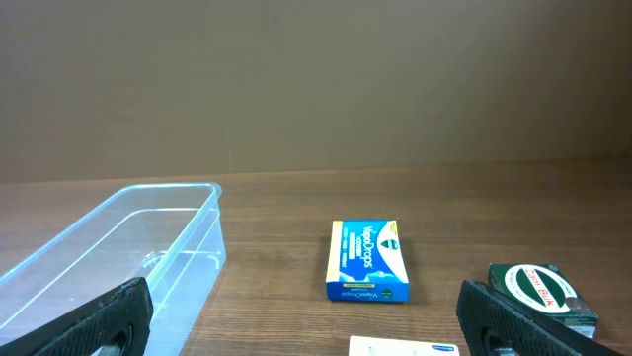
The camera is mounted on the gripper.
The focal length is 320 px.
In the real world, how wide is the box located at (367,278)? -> 7.8 centimetres
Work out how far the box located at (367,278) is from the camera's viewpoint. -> 31.8 centimetres
